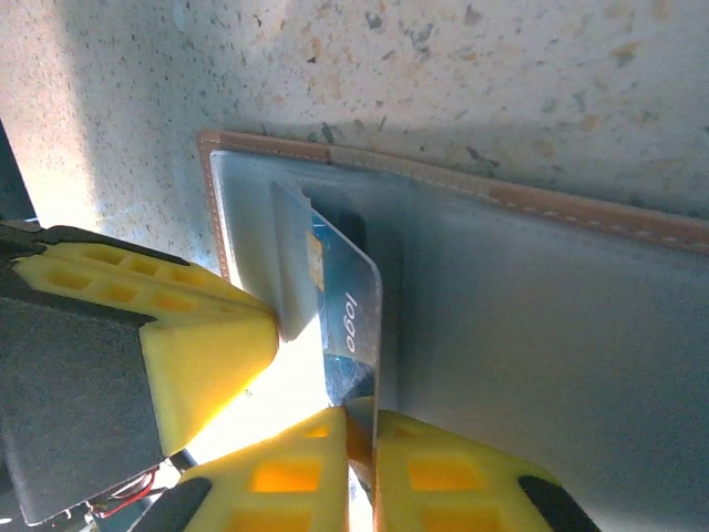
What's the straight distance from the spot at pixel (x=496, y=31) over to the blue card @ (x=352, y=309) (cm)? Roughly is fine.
~5 centimetres

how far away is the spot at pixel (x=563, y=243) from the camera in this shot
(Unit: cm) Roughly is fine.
~7 centimetres

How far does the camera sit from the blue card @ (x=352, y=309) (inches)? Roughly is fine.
~3 inches

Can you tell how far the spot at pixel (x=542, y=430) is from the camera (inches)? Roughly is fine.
~3 inches

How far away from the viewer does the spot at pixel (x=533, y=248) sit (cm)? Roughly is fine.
~7 centimetres

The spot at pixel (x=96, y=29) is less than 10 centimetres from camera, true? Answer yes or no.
no

